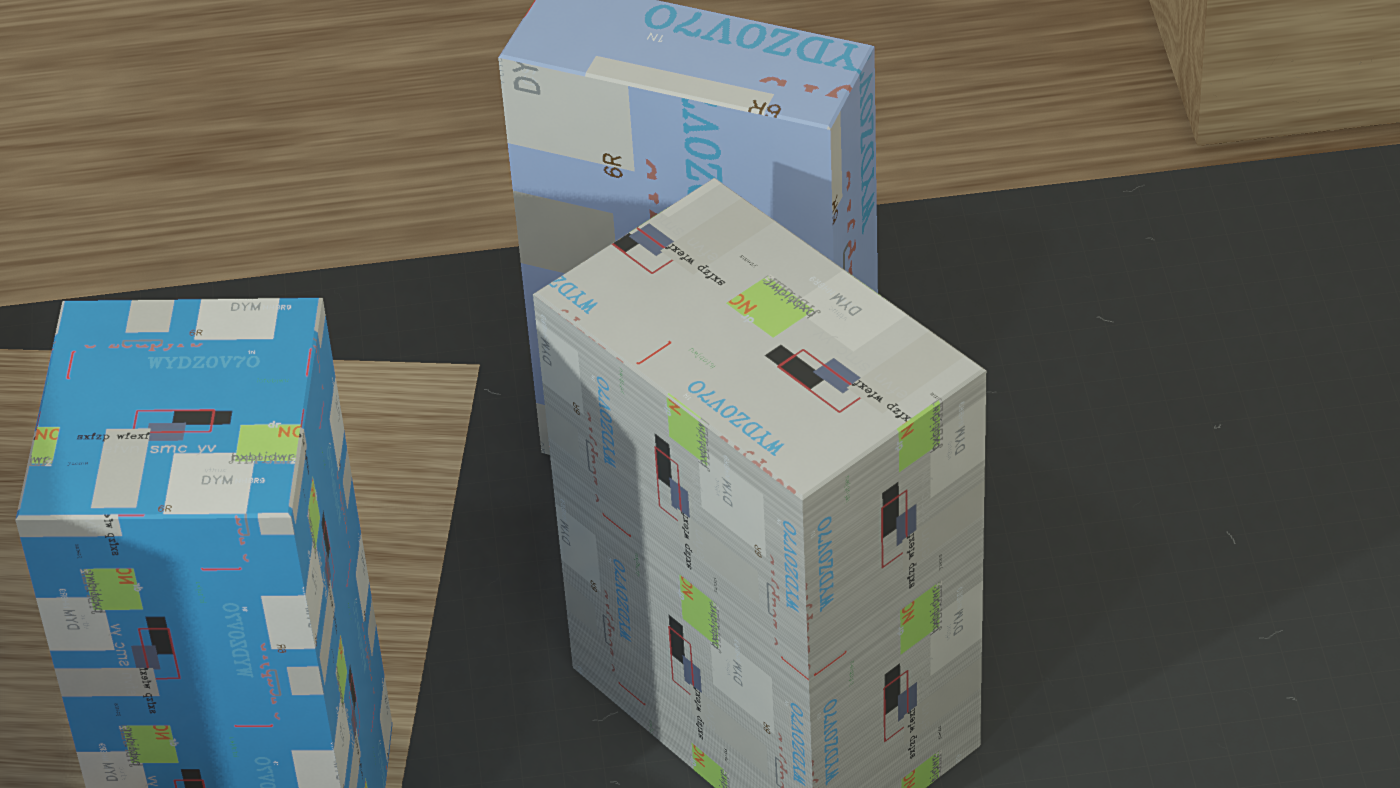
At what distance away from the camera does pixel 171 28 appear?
234.8 cm

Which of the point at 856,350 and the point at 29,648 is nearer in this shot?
the point at 856,350

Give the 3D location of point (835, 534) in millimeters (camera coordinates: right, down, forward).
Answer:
(35, 36, 947)

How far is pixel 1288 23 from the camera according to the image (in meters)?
2.16

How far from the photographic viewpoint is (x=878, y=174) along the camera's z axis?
222.1cm

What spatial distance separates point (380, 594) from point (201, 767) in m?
0.15

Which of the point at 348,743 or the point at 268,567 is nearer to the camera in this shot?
the point at 268,567

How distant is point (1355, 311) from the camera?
1.19 m

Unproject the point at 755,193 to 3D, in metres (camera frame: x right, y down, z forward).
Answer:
(0.016, -0.057, 1.041)

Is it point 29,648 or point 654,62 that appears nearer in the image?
point 654,62

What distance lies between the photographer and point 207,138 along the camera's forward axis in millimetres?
2272

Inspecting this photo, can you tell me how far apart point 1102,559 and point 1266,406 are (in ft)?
0.28

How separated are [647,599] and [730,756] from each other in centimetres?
5.2

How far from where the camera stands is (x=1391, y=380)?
3.820ft

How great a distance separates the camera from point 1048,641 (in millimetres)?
1095

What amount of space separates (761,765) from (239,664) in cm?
16.4

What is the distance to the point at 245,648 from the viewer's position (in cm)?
93.8
